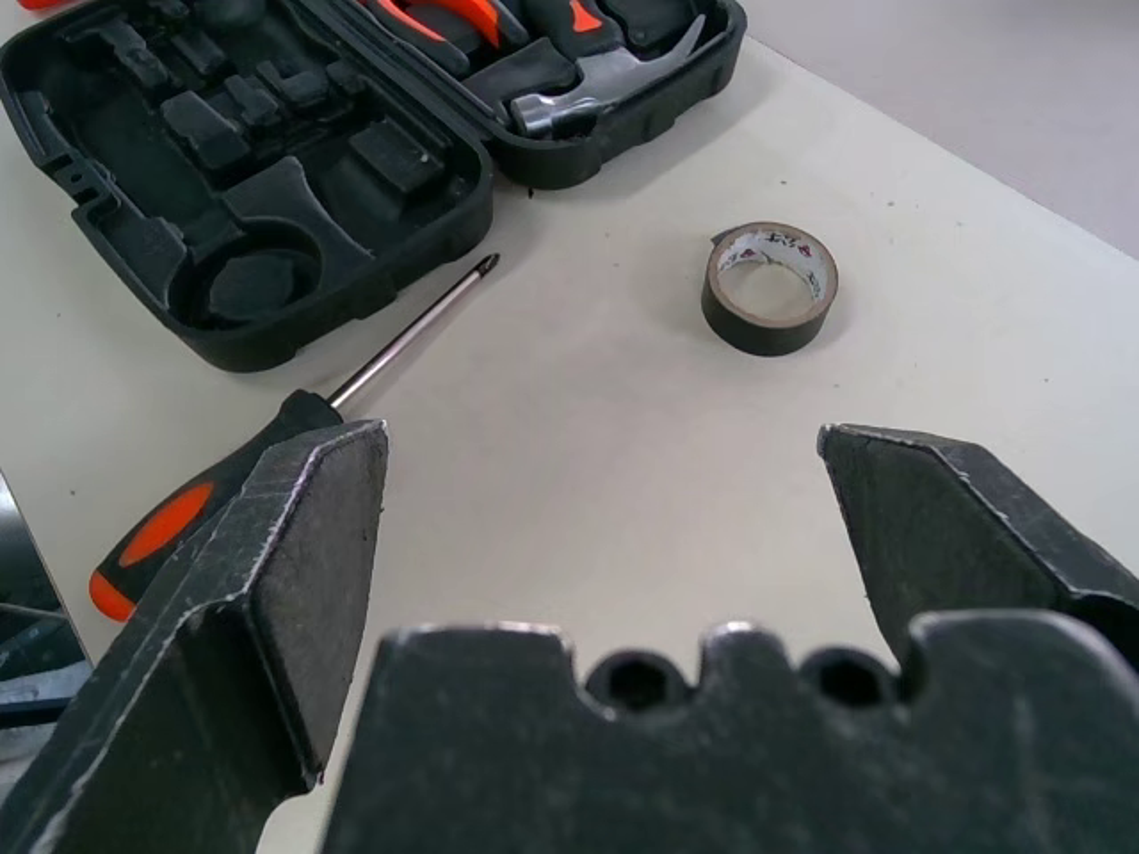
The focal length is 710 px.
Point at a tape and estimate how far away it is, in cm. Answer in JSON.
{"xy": [780, 244], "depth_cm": 26.3}
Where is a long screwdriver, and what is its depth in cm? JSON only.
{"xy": [120, 579], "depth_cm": 20.7}
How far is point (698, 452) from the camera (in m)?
0.241
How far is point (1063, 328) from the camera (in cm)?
25.4
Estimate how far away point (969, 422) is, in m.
0.242
